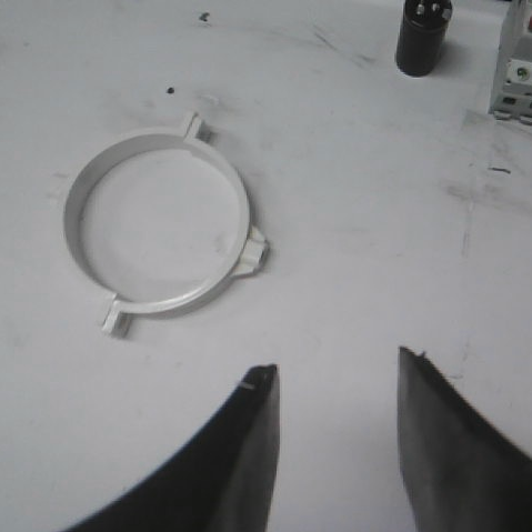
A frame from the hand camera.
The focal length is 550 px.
Pushing the black cylinder at 429,33 from its left side in the image, would it travel toward the middle or the edge of the photo?
the edge
Pushed sideways the long way to the frame's border, which border does the black cylinder at 429,33 hit, left or right?
left
